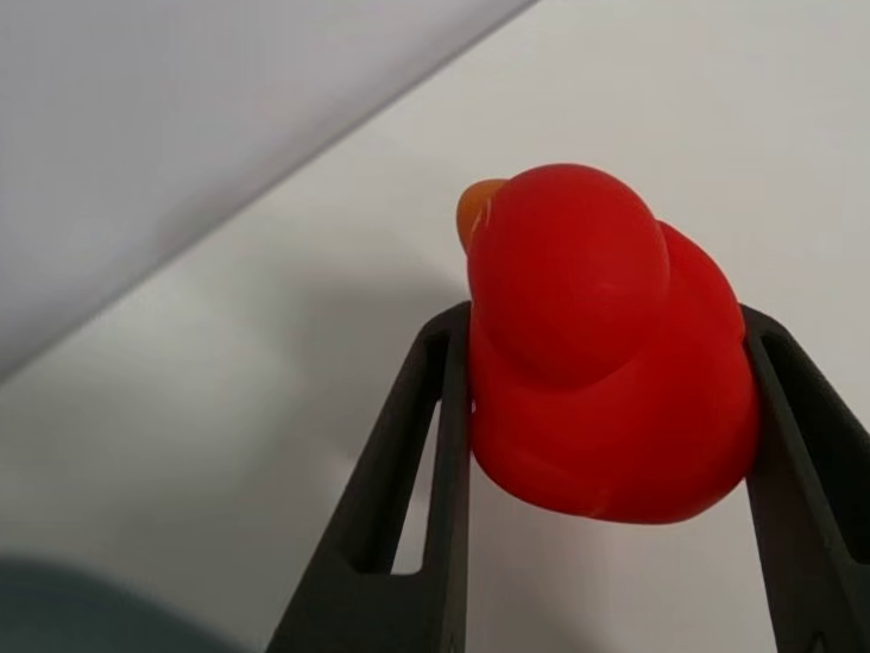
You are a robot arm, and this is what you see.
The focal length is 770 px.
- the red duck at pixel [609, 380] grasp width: 4 centimetres
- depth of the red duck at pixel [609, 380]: 10 centimetres
